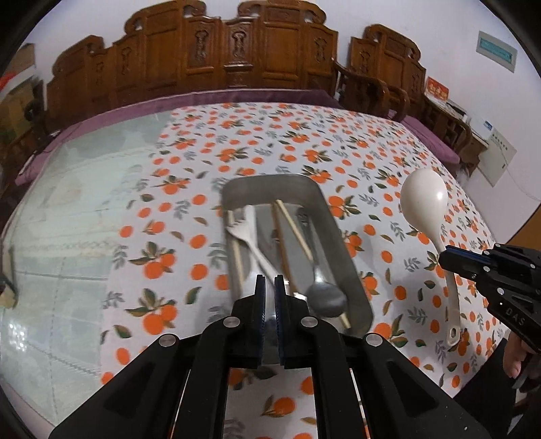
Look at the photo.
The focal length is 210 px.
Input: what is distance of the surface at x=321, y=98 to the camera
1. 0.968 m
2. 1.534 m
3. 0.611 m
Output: 1
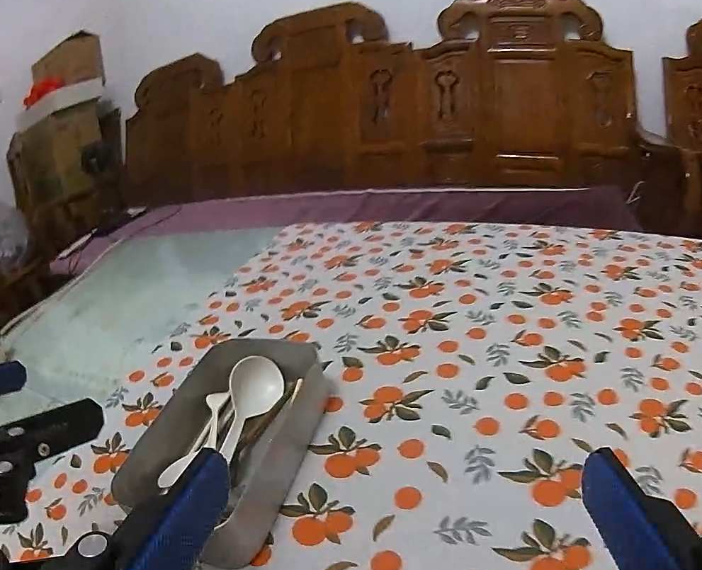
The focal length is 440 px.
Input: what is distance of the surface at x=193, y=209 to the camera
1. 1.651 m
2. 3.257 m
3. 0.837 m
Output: 1
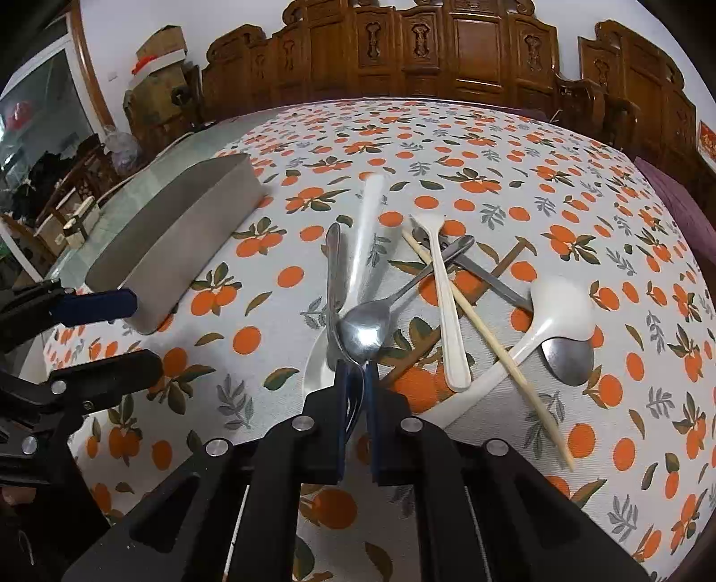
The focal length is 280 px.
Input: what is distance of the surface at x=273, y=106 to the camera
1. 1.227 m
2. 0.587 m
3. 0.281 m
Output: 1
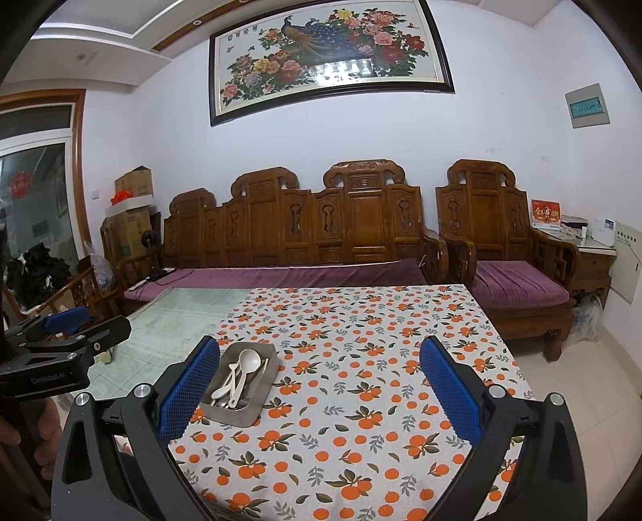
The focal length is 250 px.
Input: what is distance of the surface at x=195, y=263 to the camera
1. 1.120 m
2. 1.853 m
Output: 2
